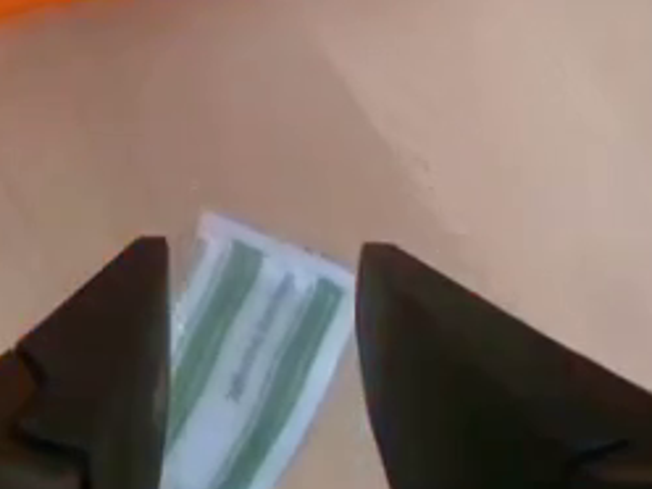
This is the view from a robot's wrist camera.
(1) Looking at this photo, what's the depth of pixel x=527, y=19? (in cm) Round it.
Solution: 19
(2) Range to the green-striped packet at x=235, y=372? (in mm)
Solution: 181
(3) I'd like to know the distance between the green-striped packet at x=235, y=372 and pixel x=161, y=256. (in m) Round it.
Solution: 0.08
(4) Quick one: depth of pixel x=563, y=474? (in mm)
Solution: 67
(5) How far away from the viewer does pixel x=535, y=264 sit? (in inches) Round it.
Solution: 8
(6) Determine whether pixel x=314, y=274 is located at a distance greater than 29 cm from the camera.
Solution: No.
